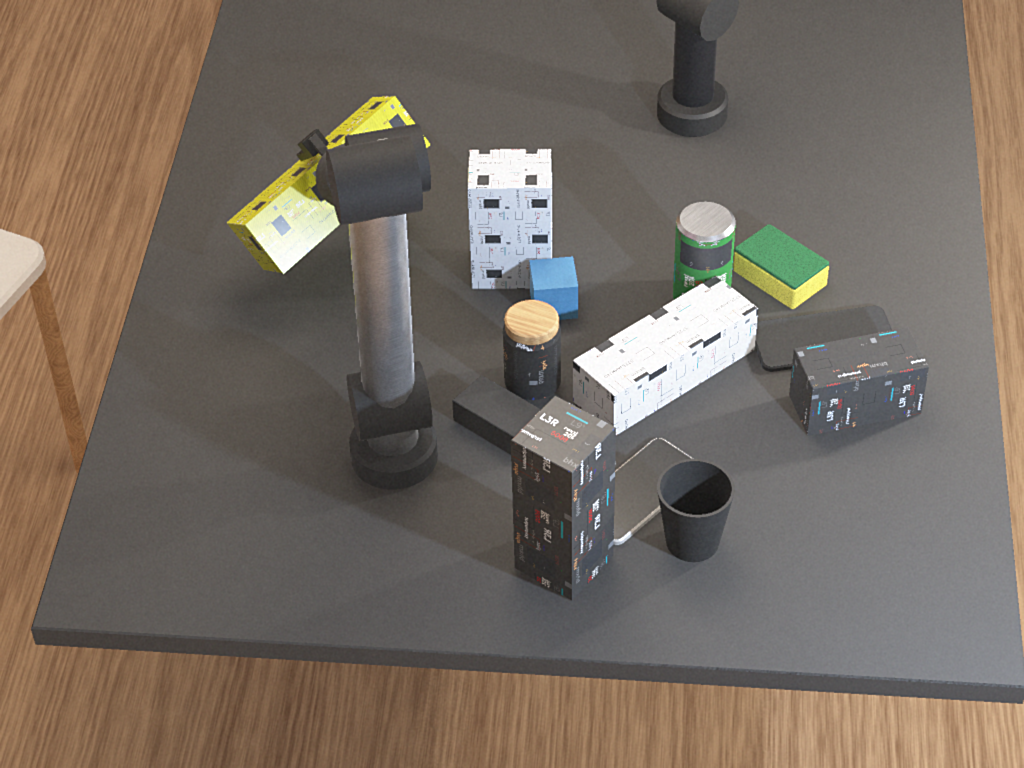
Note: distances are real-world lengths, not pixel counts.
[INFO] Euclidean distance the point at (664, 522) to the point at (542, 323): 0.3 metres.
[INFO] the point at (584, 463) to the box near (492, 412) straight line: 0.3 metres.
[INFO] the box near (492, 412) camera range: 2.3 metres.
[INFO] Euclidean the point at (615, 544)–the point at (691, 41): 0.7 metres.
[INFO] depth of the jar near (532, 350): 2.3 metres.
